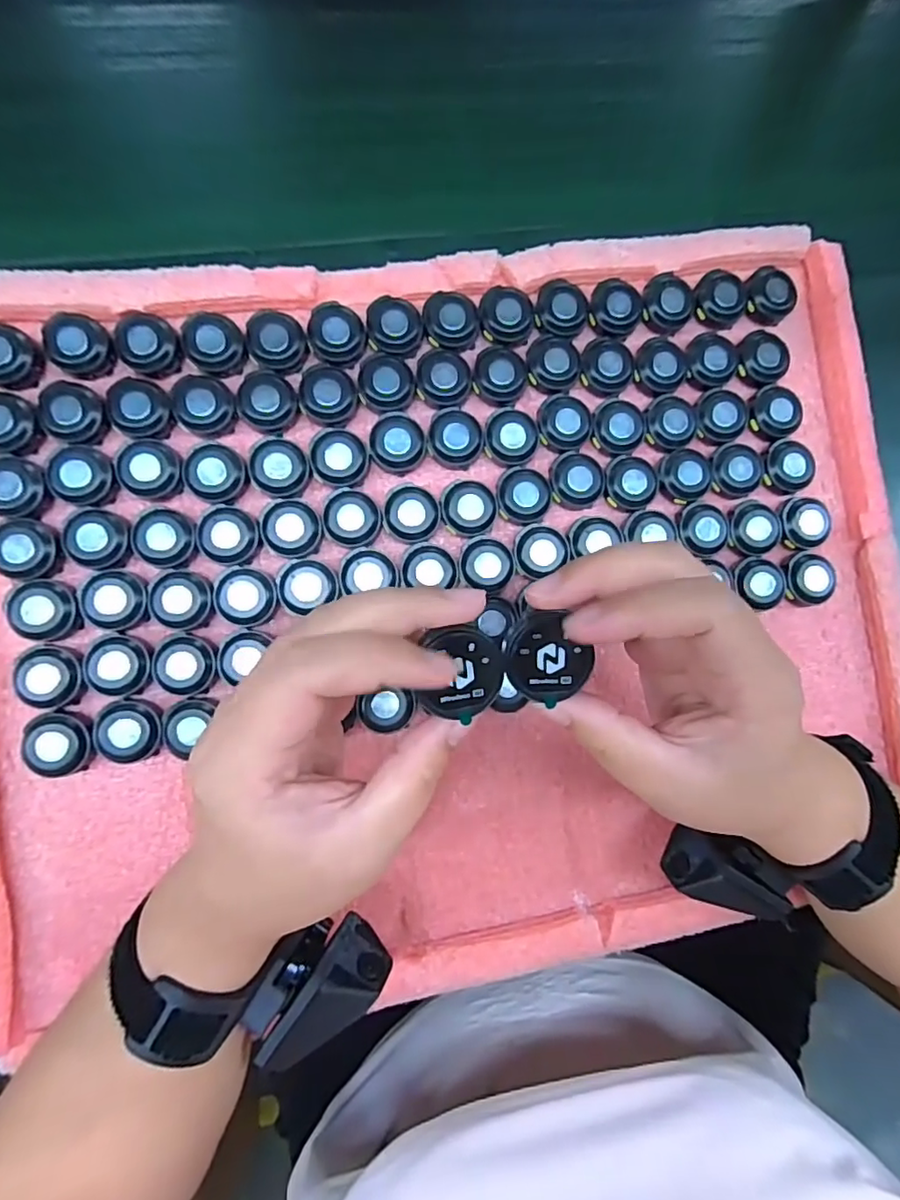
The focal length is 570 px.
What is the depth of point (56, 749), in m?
0.26
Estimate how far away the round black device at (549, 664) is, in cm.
18.5
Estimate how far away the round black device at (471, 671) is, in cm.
17.9
